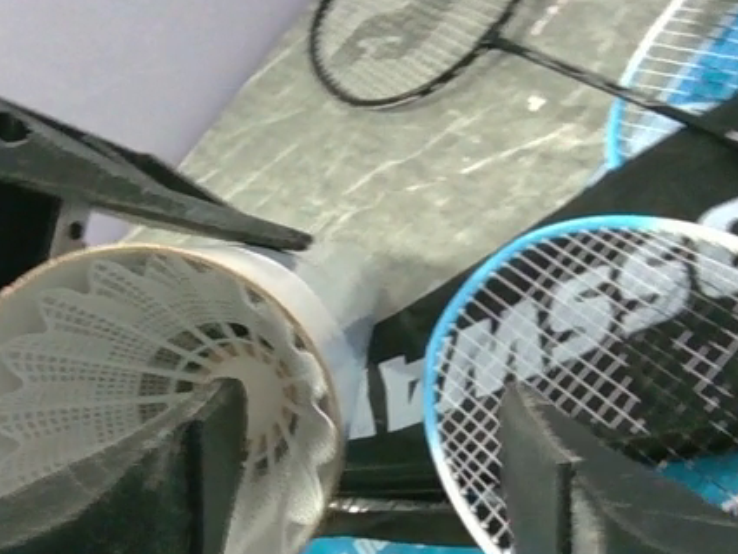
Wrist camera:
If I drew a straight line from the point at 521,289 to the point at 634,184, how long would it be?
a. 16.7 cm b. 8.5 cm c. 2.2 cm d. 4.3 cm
b. 8.5 cm
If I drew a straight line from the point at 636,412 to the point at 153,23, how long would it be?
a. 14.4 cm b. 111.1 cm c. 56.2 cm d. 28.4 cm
c. 56.2 cm
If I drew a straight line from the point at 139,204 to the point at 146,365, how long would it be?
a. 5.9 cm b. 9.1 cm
a. 5.9 cm
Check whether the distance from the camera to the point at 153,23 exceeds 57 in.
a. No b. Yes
a. No
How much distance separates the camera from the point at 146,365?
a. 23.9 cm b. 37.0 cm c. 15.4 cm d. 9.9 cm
c. 15.4 cm
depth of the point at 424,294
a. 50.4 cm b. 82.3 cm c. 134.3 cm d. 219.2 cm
a. 50.4 cm
